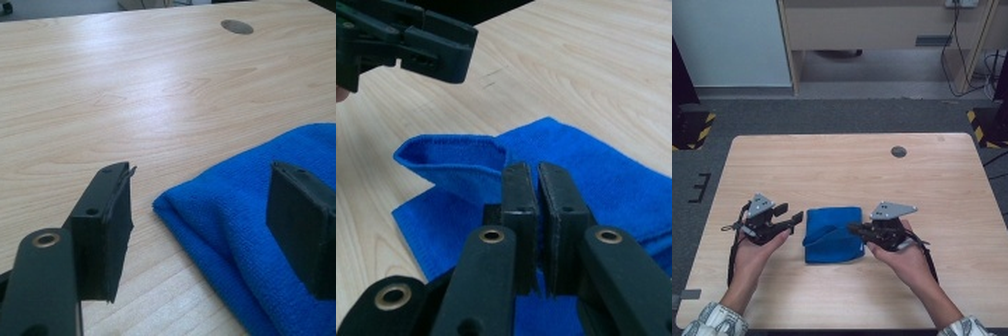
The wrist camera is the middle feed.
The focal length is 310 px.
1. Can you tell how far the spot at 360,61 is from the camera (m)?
0.181m
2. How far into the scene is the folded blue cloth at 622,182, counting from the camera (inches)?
7.3in
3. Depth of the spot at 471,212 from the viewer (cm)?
20.0cm
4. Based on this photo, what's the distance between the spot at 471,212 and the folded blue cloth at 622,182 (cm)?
9.7cm
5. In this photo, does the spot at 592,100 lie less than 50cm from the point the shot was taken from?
Yes
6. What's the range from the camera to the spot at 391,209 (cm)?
23.8cm
